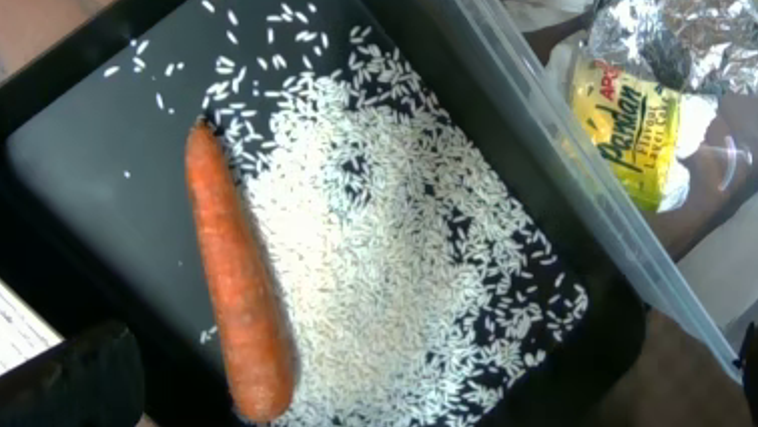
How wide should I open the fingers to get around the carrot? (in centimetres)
2.4 centimetres
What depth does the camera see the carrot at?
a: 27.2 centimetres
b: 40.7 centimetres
a: 27.2 centimetres
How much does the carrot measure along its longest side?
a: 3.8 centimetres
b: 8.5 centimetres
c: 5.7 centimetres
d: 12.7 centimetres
d: 12.7 centimetres
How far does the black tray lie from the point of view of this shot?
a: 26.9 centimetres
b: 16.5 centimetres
a: 26.9 centimetres
